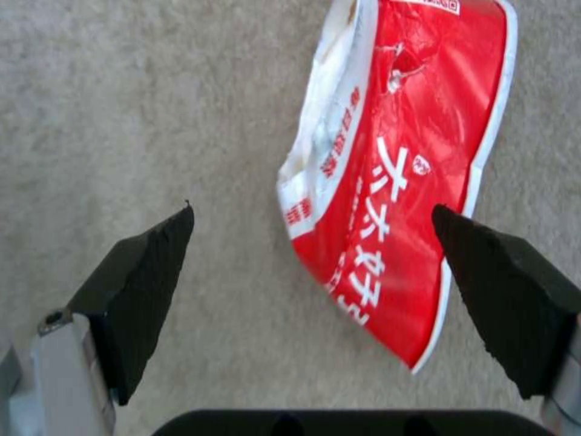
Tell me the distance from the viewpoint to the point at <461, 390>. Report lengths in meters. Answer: 0.160
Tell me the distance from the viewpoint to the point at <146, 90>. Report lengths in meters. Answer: 0.193
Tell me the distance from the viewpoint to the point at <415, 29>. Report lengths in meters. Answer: 0.139
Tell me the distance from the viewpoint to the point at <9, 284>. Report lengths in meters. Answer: 0.204
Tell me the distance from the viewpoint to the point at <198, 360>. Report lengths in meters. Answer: 0.183
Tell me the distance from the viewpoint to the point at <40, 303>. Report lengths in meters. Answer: 0.200
